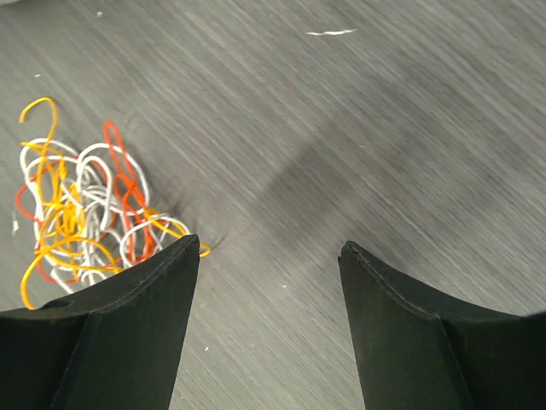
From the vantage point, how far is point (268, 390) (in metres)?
0.220

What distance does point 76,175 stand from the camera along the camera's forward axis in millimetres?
250

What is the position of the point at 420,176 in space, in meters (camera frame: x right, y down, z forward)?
(0.075, -0.015, 0.171)

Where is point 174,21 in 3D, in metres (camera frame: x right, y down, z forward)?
(-0.062, -0.113, 0.205)

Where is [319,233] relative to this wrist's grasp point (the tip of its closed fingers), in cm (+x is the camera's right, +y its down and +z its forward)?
(2.9, -0.1, 4.4)

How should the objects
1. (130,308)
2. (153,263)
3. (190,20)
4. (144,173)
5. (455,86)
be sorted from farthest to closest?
(144,173) → (190,20) → (455,86) → (153,263) → (130,308)

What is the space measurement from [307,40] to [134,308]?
160mm

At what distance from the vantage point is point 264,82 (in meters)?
0.192

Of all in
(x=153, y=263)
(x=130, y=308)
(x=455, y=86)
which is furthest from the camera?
(x=455, y=86)

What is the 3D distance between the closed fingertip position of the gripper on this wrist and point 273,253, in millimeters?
57

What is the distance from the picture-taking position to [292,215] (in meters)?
0.197

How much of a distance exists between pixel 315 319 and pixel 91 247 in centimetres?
16.0

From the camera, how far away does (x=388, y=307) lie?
0.285ft

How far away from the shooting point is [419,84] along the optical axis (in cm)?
16.6

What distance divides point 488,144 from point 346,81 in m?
0.076

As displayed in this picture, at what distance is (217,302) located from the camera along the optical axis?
224 millimetres

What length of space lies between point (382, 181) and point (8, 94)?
0.290 metres

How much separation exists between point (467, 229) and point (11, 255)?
350mm

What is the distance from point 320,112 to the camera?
18.4cm

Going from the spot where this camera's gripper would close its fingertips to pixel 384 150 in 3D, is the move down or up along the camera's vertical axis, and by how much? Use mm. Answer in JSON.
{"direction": "up", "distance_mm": 46}

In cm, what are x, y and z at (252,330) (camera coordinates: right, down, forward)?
(-1.4, 8.2, 21.8)

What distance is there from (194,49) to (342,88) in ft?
0.312

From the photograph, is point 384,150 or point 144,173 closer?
point 384,150

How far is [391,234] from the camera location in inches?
7.10

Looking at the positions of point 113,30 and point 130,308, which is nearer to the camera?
point 130,308

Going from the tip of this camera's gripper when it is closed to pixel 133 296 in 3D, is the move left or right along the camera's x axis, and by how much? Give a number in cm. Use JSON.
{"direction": "left", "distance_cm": 3.2}

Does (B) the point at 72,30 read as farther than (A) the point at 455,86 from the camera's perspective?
Yes
